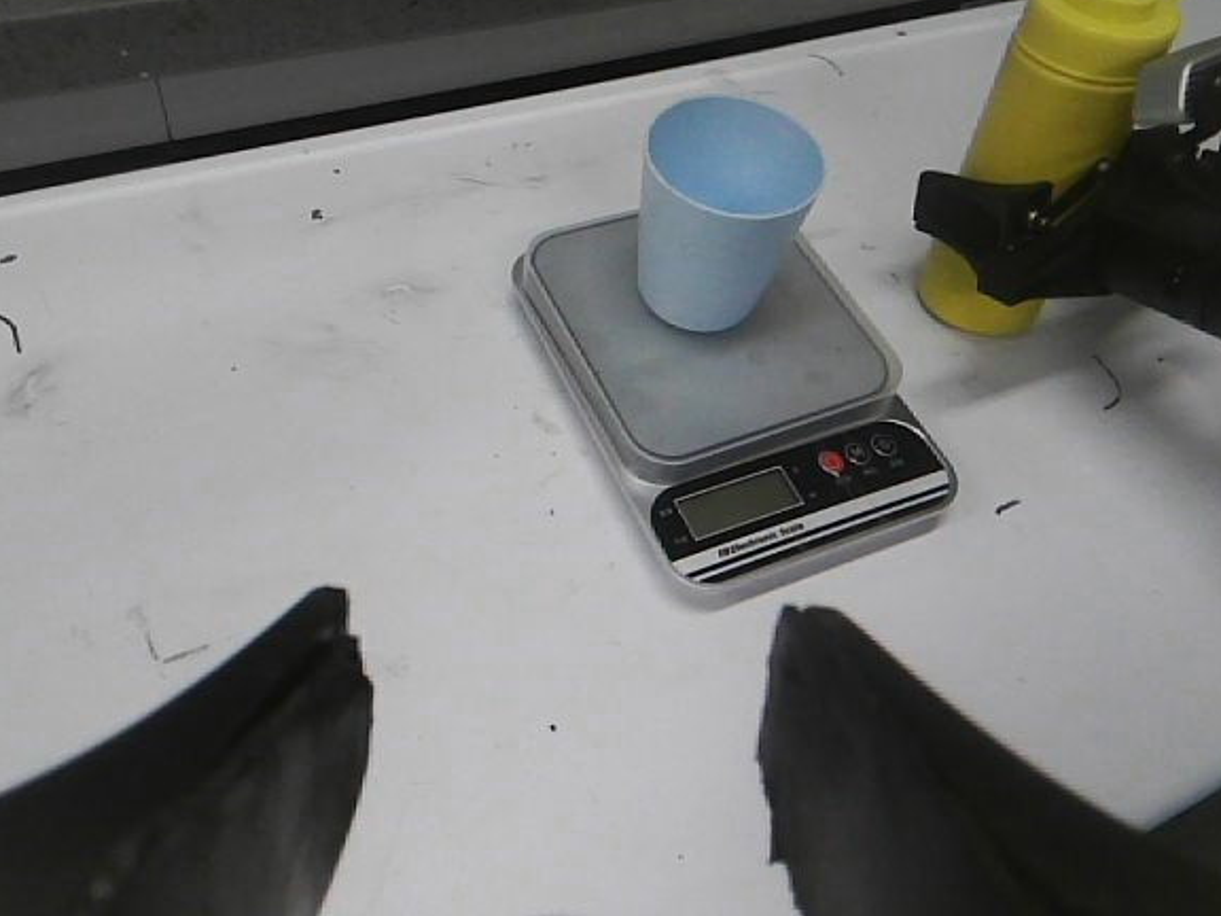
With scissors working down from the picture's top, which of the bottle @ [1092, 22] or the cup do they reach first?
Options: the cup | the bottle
the bottle

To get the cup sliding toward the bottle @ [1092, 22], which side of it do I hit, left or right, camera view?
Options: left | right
left

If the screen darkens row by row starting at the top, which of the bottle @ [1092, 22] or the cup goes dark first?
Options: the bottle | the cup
the bottle

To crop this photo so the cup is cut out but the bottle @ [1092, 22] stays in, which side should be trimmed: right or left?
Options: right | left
left

